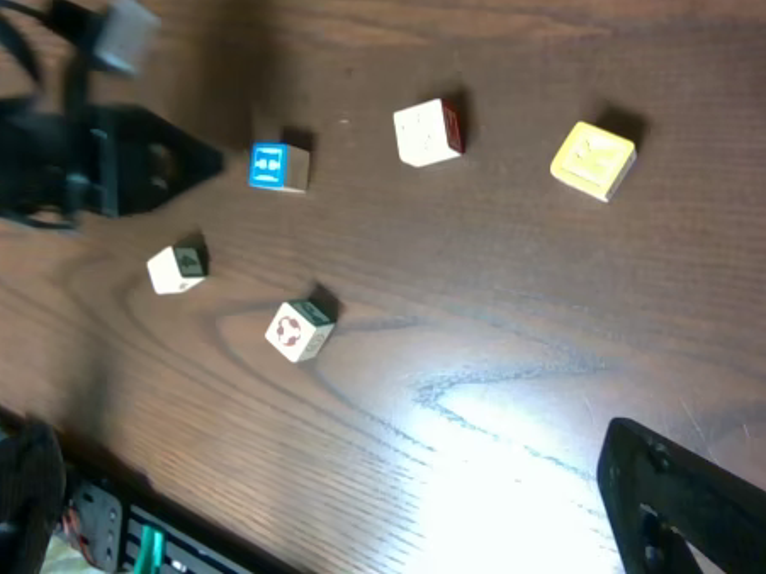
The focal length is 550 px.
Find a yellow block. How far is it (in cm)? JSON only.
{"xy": [593, 158], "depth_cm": 27.6}
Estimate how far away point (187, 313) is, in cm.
46.3
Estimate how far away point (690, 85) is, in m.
0.279
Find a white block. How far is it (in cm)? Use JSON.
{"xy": [299, 328], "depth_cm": 36.8}
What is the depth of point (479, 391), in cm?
33.6
